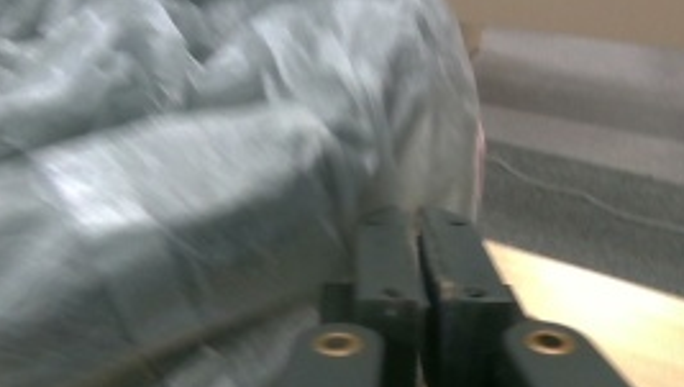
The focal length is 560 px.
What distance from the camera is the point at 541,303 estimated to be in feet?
1.288

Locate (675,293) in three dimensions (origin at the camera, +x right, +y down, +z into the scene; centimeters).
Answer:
(70.1, 21.0, 113.8)

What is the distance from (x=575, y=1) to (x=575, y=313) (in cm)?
124.3

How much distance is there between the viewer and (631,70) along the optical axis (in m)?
1.906

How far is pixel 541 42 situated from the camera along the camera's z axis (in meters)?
2.167

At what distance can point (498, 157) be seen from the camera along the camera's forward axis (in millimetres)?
1589

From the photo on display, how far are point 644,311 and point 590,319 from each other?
0.124 ft

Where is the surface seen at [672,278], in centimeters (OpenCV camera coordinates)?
(71.5, 18.2, 117.0)

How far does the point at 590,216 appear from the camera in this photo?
4.438 ft

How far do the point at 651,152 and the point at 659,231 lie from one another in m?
0.342

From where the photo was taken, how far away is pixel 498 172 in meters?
1.531

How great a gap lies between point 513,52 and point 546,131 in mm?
574

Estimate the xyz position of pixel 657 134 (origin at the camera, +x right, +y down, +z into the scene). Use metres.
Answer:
(0.917, -0.171, 1.594)

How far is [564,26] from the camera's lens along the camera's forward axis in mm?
1450

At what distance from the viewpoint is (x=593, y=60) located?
199.5 cm

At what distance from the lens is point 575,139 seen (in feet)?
5.304
